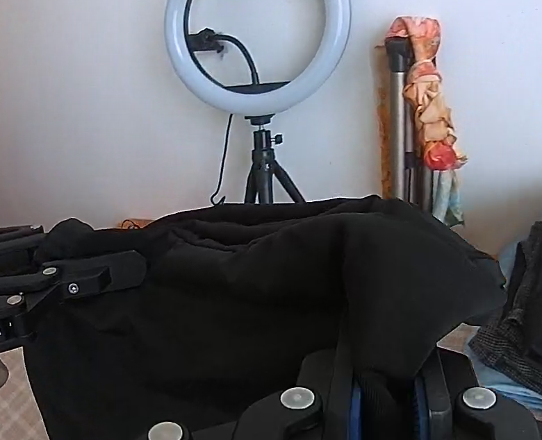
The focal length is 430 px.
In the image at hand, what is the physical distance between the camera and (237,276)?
148 mm

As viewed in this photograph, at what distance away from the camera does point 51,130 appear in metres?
0.989

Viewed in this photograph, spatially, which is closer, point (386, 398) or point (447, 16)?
point (386, 398)

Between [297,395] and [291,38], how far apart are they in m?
0.534

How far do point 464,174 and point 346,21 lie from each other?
0.811ft

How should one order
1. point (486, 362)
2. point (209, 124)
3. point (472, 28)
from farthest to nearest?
point (209, 124), point (472, 28), point (486, 362)

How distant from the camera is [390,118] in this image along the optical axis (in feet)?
1.514

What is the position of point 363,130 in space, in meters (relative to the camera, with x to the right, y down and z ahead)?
(0.122, -0.119, 0.553)

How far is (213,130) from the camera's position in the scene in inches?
27.39

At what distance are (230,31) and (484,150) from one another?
1.288 feet

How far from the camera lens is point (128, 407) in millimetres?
168

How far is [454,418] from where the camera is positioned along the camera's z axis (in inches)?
2.82

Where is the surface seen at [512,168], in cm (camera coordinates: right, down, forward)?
(29.8, -6.3, 46.9)

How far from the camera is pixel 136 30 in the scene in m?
0.687

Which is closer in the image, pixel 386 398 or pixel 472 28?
pixel 386 398

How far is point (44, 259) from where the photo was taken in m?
0.201

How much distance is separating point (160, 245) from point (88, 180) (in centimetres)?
88.8
